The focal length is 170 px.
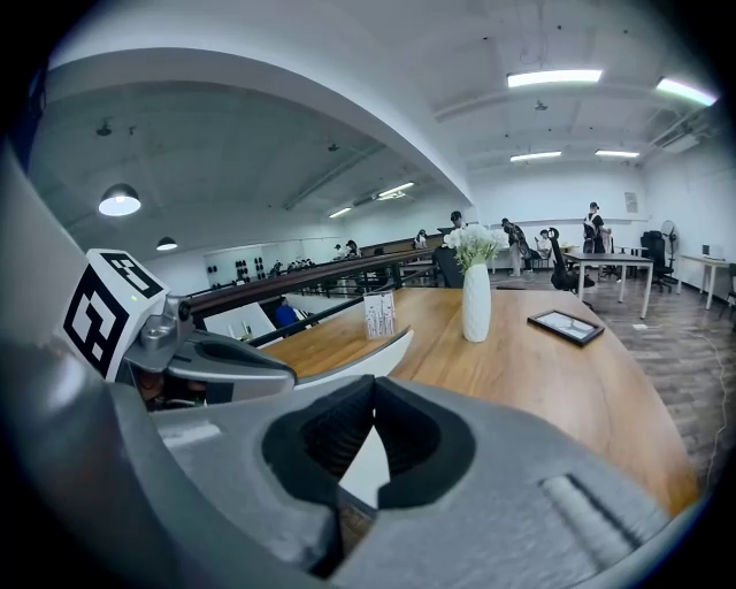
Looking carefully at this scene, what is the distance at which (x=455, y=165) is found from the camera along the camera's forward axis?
315.4 centimetres

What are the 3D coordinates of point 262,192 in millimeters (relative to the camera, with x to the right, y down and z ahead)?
(-3032, -2715, 3981)

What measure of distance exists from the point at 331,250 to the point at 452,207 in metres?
3.973

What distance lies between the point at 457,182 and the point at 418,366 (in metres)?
3.953

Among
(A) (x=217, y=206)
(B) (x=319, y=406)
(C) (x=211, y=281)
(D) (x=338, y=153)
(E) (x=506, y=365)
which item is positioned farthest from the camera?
(C) (x=211, y=281)

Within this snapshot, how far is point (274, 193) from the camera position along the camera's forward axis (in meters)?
4.225

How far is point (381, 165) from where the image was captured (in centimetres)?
383.1

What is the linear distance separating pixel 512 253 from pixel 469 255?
4938 millimetres

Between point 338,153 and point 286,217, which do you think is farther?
point 286,217

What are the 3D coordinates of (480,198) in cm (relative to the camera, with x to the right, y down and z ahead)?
(314.9, -268.9, 425.0)

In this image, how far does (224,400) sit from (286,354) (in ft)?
1.467

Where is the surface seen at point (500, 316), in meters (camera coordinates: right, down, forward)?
(0.457, 0.094, 0.532)

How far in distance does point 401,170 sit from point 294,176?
2845mm

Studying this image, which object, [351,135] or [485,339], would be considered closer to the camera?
[485,339]

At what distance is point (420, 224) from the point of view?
538.6 cm

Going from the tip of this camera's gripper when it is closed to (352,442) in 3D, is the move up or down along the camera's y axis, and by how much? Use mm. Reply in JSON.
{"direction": "down", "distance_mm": 31}

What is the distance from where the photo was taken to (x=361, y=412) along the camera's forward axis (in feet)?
0.278

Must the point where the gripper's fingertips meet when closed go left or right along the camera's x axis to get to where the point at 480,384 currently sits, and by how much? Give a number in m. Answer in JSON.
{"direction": "right", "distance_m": 0.215}

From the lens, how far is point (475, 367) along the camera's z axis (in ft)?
1.080

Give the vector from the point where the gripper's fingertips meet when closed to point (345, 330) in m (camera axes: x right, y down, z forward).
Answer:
(-0.091, 0.096, 0.522)

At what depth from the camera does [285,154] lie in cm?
278.4

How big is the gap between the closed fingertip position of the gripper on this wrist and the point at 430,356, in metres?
0.355

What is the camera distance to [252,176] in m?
3.142

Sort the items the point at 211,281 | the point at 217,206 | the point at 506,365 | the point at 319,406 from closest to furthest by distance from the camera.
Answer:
the point at 319,406 → the point at 506,365 → the point at 217,206 → the point at 211,281

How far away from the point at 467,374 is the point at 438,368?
64 millimetres

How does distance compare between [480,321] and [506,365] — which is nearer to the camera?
[506,365]

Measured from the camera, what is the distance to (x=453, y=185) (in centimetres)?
290.9
